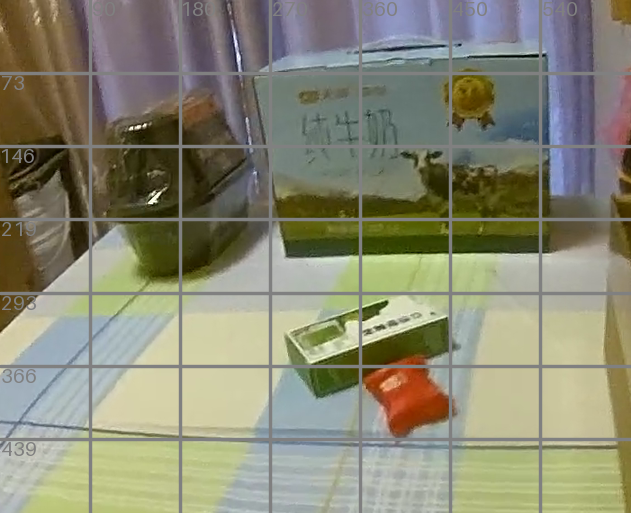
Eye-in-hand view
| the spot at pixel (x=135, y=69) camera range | 168 centimeters |
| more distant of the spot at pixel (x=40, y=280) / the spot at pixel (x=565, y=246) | the spot at pixel (x=40, y=280) |
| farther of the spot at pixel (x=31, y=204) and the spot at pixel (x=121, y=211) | the spot at pixel (x=31, y=204) |
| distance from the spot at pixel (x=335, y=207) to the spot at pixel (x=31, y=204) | 115 centimeters |
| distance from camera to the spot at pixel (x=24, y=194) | 155 centimeters |
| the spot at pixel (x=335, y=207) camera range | 68 centimeters |
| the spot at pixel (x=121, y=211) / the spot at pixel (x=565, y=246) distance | 45 centimeters |
